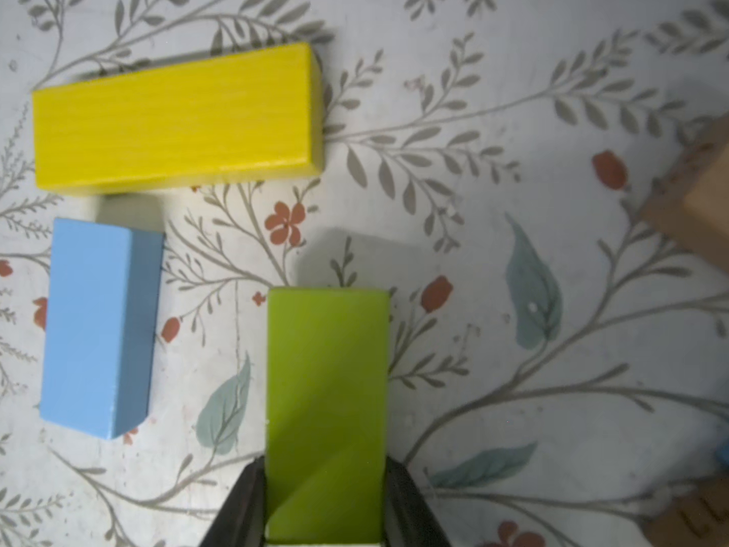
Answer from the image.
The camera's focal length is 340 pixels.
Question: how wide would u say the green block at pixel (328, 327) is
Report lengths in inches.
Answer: 1.2 inches

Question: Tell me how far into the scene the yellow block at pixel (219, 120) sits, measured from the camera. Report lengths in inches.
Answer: 3.6 inches

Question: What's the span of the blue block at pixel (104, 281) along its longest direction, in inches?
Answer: 2.3 inches

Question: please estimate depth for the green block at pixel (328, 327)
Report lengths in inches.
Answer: 3.4 inches

